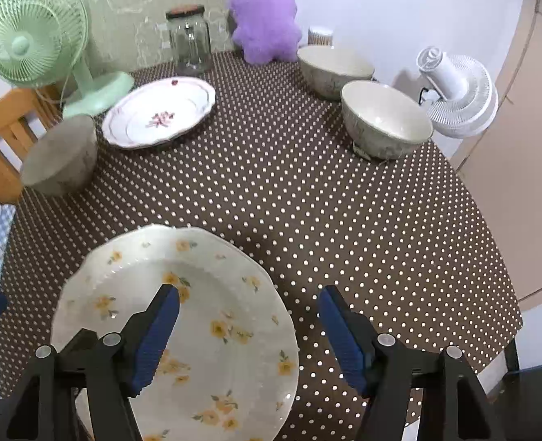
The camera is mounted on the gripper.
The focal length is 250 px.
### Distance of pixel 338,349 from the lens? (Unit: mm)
roughly 85 millimetres

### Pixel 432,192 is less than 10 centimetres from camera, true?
no

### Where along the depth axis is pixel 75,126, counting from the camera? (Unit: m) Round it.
roughly 0.25 metres

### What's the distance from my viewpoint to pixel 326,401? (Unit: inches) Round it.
roughly 7 inches

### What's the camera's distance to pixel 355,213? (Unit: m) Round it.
roughly 0.26 metres

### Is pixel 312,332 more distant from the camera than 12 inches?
no

